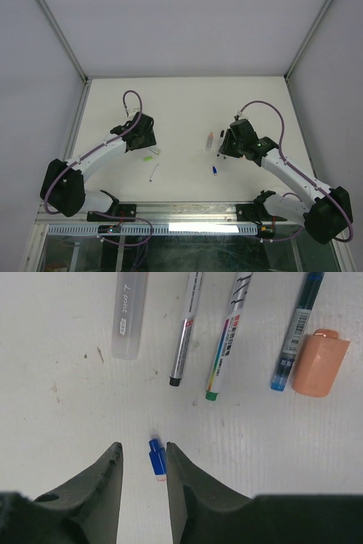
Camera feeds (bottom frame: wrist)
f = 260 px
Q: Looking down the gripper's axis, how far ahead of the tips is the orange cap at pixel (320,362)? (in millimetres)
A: 56mm
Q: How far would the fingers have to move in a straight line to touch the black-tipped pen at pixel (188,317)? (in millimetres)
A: 112mm
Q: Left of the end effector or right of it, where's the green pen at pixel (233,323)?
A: right
